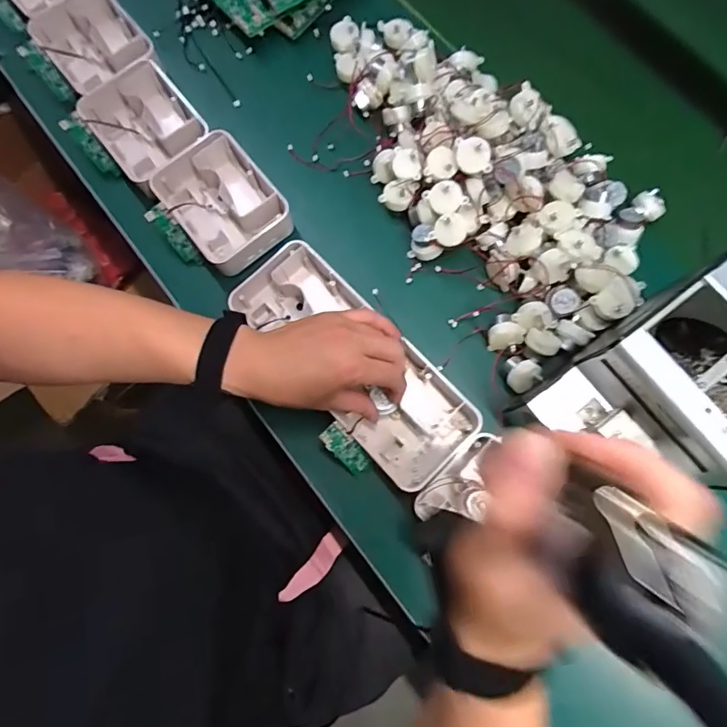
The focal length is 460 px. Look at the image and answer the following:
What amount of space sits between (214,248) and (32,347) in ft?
0.687

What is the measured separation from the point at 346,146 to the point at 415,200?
0.366ft

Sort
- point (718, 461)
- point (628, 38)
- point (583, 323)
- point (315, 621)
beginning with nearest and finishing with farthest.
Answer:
1. point (718, 461)
2. point (583, 323)
3. point (315, 621)
4. point (628, 38)

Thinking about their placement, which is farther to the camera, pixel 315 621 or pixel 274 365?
pixel 315 621

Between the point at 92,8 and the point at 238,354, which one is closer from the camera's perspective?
the point at 238,354

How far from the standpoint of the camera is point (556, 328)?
0.451 m

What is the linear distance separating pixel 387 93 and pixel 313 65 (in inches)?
3.82

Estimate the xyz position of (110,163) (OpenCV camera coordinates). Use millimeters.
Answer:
(-284, -224, 514)

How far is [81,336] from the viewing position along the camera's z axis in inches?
13.30

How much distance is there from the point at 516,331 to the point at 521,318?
0.013m

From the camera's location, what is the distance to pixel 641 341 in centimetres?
32.0

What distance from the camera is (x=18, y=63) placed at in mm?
553

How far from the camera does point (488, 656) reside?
0.214 metres

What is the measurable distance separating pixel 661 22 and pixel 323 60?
1.595ft

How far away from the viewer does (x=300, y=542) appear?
533mm

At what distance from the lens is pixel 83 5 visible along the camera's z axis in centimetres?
54.0

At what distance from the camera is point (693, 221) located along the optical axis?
0.559 metres

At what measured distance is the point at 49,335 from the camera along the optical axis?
335mm

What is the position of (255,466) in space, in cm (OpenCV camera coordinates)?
(-12.7, 12.2, 54.0)

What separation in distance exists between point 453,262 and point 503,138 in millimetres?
138

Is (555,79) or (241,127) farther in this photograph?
(555,79)

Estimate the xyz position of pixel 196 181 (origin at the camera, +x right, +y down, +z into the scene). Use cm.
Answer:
(-18.5, -20.1, 50.7)

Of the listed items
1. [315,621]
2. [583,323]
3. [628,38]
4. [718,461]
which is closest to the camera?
[718,461]
